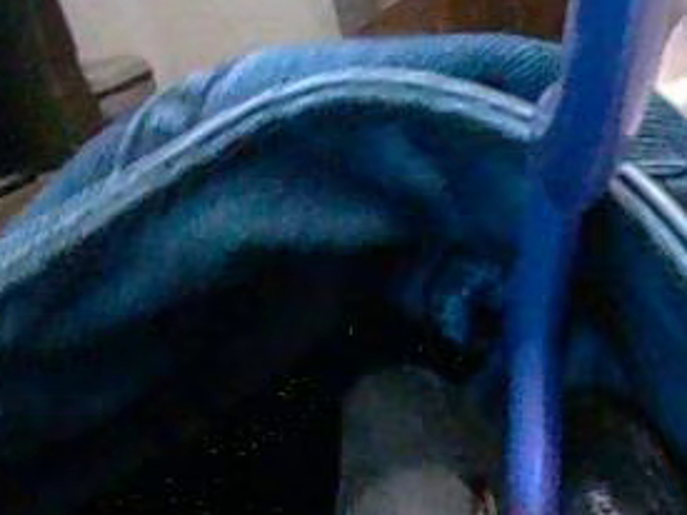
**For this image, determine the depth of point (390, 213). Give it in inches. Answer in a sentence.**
In this image, the depth of point (390, 213) is roughly 3.8 inches.

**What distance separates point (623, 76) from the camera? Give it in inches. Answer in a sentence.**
The estimated depth of point (623, 76) from the camera is 2.7 inches.

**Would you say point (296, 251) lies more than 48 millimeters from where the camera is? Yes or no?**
Yes.

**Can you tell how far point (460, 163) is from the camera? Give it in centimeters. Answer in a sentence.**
The camera sees point (460, 163) at a depth of 8.7 centimeters.

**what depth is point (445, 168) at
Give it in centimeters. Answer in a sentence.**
Point (445, 168) sits 8.8 centimeters from the camera.

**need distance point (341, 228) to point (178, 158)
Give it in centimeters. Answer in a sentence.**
Point (341, 228) and point (178, 158) sit about 1.7 centimeters from each other.

